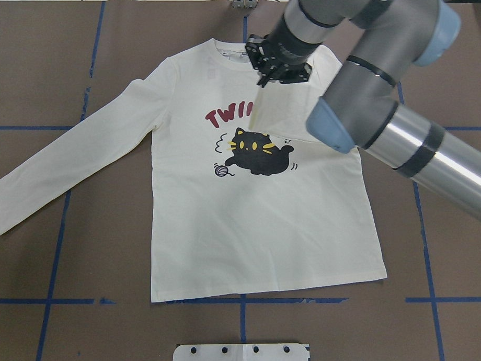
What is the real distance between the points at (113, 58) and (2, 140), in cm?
33.7
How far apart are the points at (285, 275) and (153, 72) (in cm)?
60.4
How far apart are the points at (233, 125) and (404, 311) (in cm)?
55.9
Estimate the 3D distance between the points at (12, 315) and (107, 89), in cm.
54.9
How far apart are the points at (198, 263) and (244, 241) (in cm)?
10.8
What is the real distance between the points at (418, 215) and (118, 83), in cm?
79.7
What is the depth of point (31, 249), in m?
0.790
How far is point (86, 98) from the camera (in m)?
0.928
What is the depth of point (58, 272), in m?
0.774
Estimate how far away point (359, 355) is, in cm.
72.7
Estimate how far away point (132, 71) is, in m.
0.955
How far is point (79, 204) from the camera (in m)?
0.826
